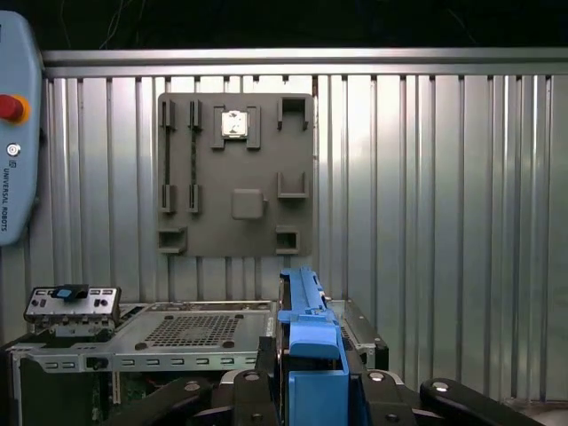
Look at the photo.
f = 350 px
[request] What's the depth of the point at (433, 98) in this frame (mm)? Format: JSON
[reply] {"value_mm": 477}
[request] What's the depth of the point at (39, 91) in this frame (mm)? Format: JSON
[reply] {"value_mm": 443}
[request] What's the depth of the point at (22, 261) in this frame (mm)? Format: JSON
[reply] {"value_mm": 479}
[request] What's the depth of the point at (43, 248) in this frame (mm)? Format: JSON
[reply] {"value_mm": 480}
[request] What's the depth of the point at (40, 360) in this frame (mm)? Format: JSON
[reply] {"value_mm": 308}
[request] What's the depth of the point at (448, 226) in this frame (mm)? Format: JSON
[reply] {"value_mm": 482}
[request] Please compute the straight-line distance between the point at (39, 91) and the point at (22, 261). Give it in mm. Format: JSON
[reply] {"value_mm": 229}
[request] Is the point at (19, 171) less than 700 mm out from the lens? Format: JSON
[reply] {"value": true}
